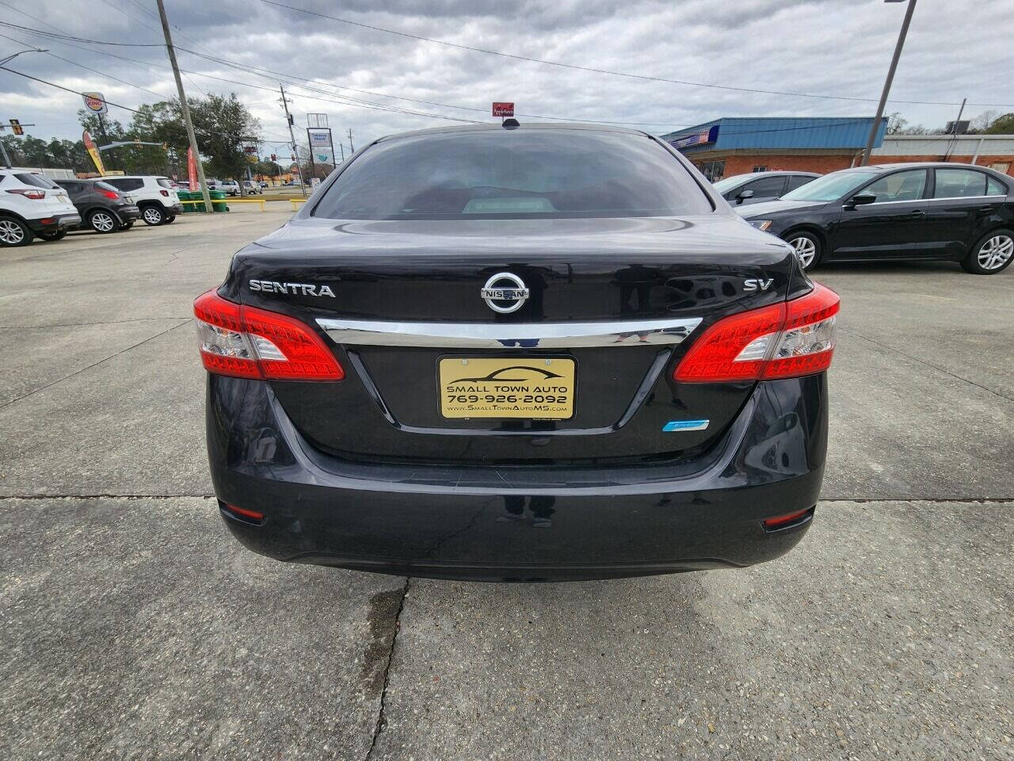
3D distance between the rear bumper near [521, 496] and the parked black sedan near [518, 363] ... 1.1 ft.
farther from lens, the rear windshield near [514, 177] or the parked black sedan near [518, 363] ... The rear windshield.
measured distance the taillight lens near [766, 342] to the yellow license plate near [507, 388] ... 2.1 ft.
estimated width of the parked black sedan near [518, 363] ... 5.1 ft.
